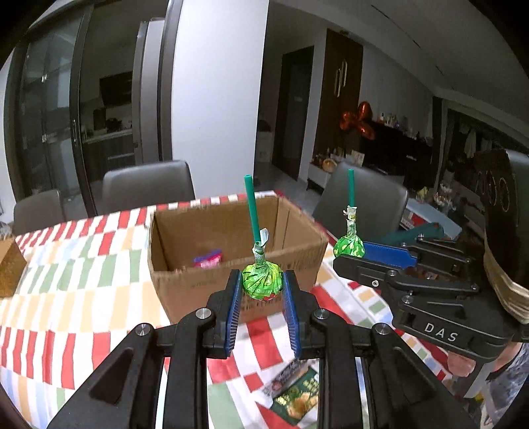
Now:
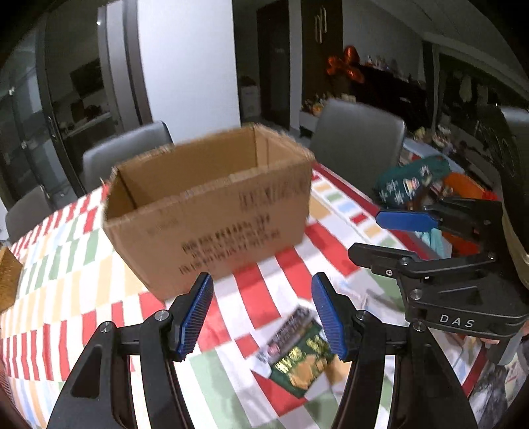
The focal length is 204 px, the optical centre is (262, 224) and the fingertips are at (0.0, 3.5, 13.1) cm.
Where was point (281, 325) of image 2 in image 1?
[283, 368]
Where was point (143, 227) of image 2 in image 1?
[189, 282]
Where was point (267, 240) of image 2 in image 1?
[279, 300]
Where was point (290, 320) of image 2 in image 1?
[291, 364]
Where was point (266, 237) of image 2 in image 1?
[279, 298]
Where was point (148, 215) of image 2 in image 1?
[195, 274]
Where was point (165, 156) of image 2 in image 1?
[199, 213]
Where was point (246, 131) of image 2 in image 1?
[270, 201]
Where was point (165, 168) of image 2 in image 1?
[197, 222]
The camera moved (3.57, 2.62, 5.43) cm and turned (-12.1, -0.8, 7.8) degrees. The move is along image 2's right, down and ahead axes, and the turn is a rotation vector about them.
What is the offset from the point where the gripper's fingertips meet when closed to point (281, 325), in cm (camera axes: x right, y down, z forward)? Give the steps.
In image 1: (283, 368)
Lens distortion: too large to triangulate
Depth ≈ 22.6 cm
Right of the camera ≈ 2.3 cm
Down from the camera ≈ 12.3 cm
Offset = (right, down, depth) - fingertips = (2.3, 12.3, 22.6) - (0.0, 3.5, 13.1) = (2.3, 8.8, 9.5) cm
Is that point where the fingertips would close? no
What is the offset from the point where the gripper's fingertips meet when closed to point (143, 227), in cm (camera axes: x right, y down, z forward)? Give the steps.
In image 1: (189, 282)
Lens distortion: too large to triangulate
Depth ≈ 16.0 cm
Right of the camera ≈ -10.6 cm
Down from the camera ≈ 0.2 cm
Offset = (right, down, depth) - fingertips = (-10.6, 0.2, 16.0) - (0.0, 3.5, 13.1) = (-10.6, -3.3, 2.9) cm
Is that point where the fingertips would close? no
